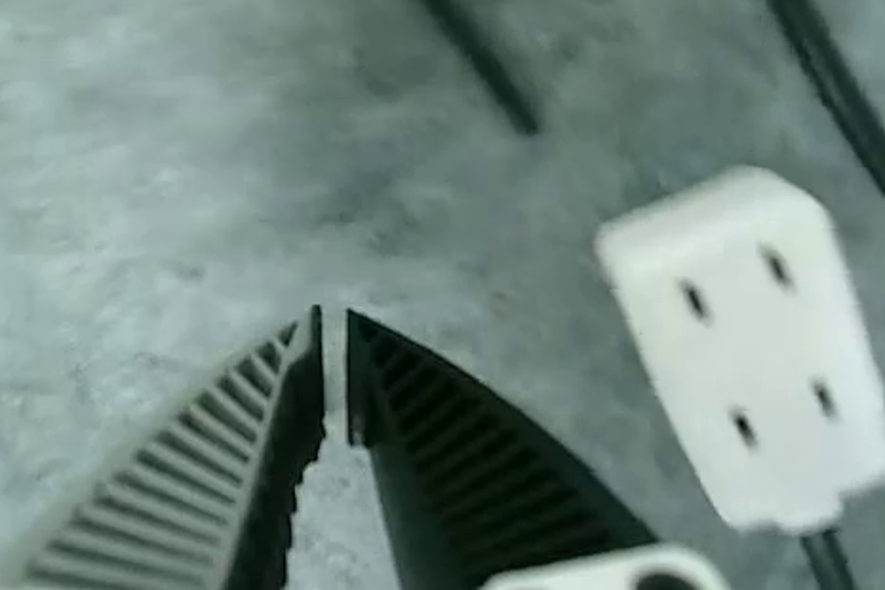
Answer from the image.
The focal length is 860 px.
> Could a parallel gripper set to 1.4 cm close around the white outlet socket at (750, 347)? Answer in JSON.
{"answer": false}
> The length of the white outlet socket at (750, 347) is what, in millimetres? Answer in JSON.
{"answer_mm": 52}
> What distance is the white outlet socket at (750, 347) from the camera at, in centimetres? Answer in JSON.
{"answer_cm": 12.0}
